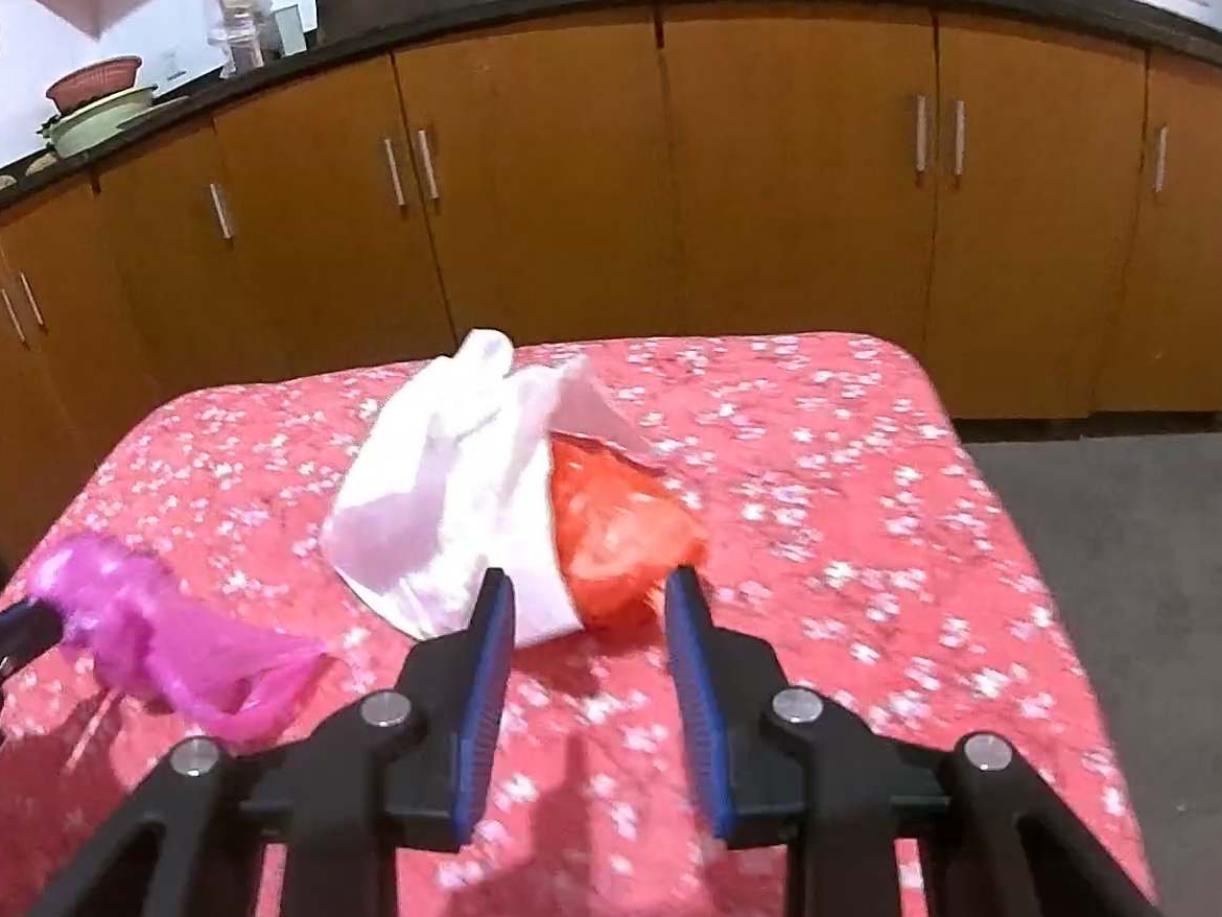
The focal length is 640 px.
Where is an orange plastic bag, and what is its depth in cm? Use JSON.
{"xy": [620, 530], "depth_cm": 19.2}
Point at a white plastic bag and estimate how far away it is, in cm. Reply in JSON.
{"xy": [446, 487], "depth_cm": 19.8}
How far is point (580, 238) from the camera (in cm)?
92.8
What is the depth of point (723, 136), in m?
0.805
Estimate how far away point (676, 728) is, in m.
0.189
